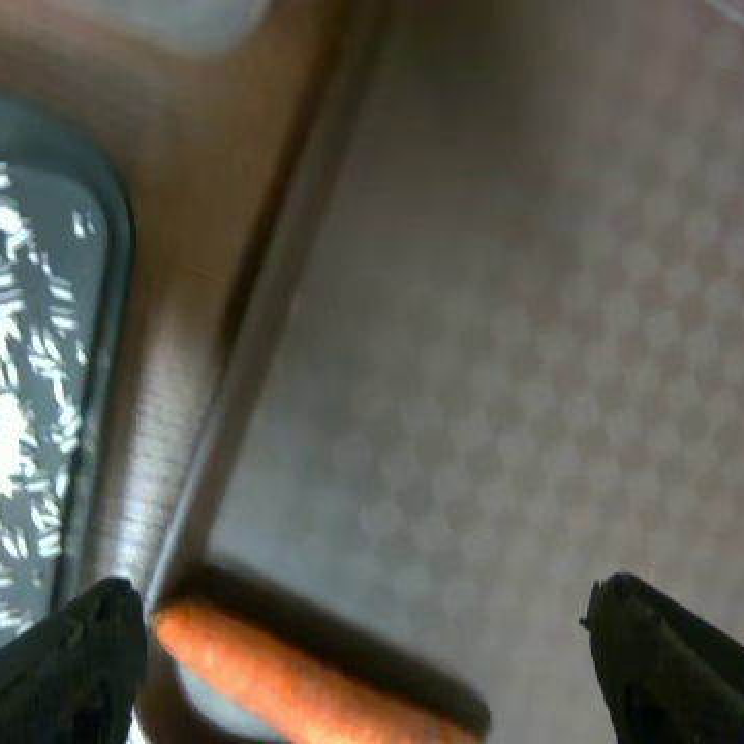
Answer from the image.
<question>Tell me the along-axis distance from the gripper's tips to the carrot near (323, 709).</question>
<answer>0.057 m</answer>
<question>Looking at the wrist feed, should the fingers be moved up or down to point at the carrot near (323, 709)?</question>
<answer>Down</answer>
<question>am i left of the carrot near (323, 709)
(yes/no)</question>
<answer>No</answer>
